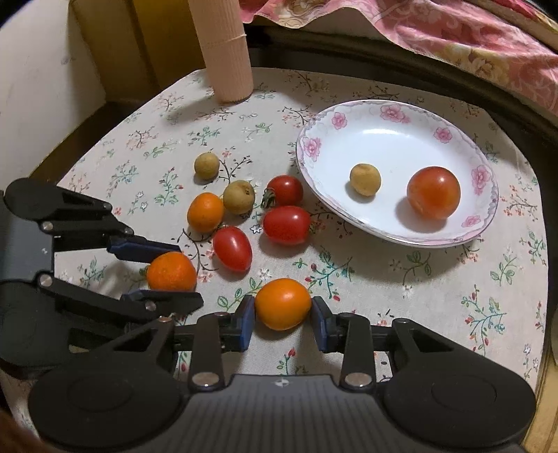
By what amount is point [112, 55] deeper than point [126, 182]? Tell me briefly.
It's 28.0 cm deeper.
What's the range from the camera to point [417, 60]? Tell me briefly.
Somewhere near 22.5 cm.
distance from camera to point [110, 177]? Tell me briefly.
About 26.2 cm from the camera.
